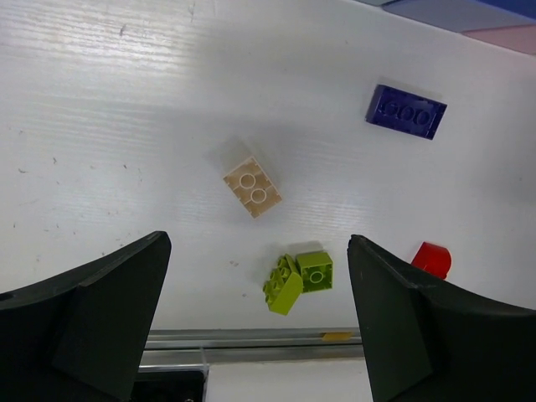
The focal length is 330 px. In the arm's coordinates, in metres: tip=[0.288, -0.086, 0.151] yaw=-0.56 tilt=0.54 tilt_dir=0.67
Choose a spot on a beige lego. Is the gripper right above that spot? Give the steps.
Beige lego: pixel (248, 180)
Going straight down, the gripper lands at: (231, 170)
Error right in the image ≈ 0.013 m
Error up in the image ≈ -0.010 m
Image right, in the arm's axes = (cos(yaw), sin(yaw)) = (cos(-0.56), sin(-0.56)) = (0.847, -0.531)
Image up, in the arm's axes = (-sin(yaw), cos(yaw)) = (0.531, 0.847)
Move = error right × image right + error up × image up = 0.013 × (0.847, -0.531) + (-0.010) × (0.531, 0.847) = (0.006, -0.015) m
New position = tip + move = (0.288, -0.086) + (0.006, -0.015) = (0.294, -0.101) m
Distance to move = √(0.006² + (-0.015)²) = 0.016 m
Lined up (within 0.02 m)? 0.016 < 0.02, so yes
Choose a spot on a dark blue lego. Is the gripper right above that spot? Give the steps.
Dark blue lego: pixel (395, 109)
Going straight down, the gripper lands at: (231, 170)
Error right in the image ≈ 0.140 m
Error up in the image ≈ 0.044 m
Image right, in the arm's axes = (cos(yaw), sin(yaw)) = (cos(-0.56), sin(-0.56)) = (0.847, -0.531)
Image up, in the arm's axes = (-sin(yaw), cos(yaw)) = (0.531, 0.847)
Move = error right × image right + error up × image up = 0.140 × (0.847, -0.531) + 0.044 × (0.531, 0.847) = (0.142, -0.037) m
New position = tip + move = (0.288, -0.086) + (0.142, -0.037) = (0.430, -0.123) m
Distance to move = √(0.142² + (-0.037)²) = 0.147 m
Lined up (within 0.02 m)? 0.147 ≥ 0.02, so no
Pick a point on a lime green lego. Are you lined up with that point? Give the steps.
Lime green lego: pixel (283, 288)
Going straight down, the gripper lands at: (231, 170)
Error right in the image ≈ 0.043 m
Error up in the image ≈ -0.111 m
Image right, in the arm's axes = (cos(yaw), sin(yaw)) = (cos(-0.56), sin(-0.56)) = (0.847, -0.531)
Image up, in the arm's axes = (-sin(yaw), cos(yaw)) = (0.531, 0.847)
Move = error right × image right + error up × image up = 0.043 × (0.847, -0.531) + (-0.111) × (0.531, 0.847) = (-0.023, -0.117) m
New position = tip + move = (0.288, -0.086) + (-0.023, -0.117) = (0.265, -0.203) m
Distance to move = √((-0.023)² + (-0.117)²) = 0.119 m
Lined up (within 0.02 m)? 0.119 ≥ 0.02, so no
